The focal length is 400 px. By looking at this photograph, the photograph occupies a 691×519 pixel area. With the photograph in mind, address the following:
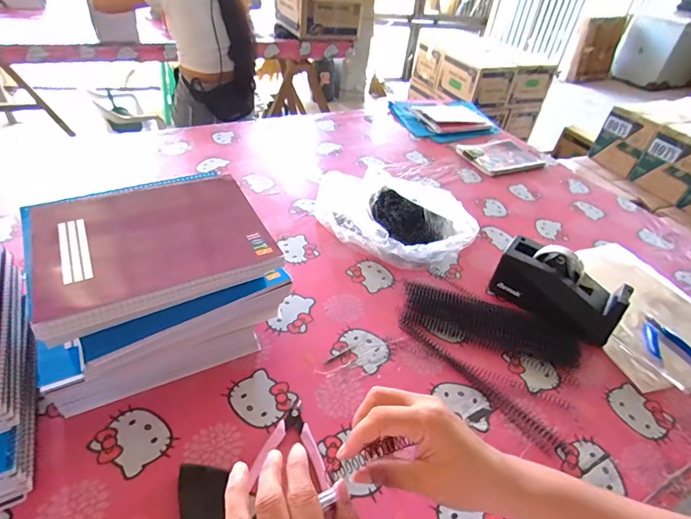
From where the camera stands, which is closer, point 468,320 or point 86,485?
point 86,485

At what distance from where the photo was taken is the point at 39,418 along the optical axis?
479mm

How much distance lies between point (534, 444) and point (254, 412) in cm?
36.8

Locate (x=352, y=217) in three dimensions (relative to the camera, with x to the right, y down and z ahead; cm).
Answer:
(1.5, -8.6, 81.0)

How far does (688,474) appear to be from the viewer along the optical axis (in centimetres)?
50.9

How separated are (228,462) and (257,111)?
2.222 metres

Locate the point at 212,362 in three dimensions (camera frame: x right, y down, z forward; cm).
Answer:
(-18.6, 14.5, 55.5)

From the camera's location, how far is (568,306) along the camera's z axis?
2.132 feet

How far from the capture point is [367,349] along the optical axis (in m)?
0.609

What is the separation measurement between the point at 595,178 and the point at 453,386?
2036mm

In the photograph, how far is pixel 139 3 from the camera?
4.623ft

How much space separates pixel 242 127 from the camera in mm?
1161

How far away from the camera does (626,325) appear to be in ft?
2.276

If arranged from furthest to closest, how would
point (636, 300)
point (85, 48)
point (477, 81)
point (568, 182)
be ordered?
point (477, 81)
point (85, 48)
point (568, 182)
point (636, 300)

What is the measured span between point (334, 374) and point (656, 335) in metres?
0.558

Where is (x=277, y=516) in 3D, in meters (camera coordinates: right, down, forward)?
(-0.042, 0.158, 0.243)

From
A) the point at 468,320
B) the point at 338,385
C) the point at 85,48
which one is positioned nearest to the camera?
the point at 338,385

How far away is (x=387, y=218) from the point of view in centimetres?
80.4

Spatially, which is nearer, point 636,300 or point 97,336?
point 97,336

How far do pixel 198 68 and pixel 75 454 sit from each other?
145.0 cm

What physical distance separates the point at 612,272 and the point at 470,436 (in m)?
0.717

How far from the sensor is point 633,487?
19.46 inches

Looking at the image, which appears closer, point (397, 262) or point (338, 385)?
point (338, 385)
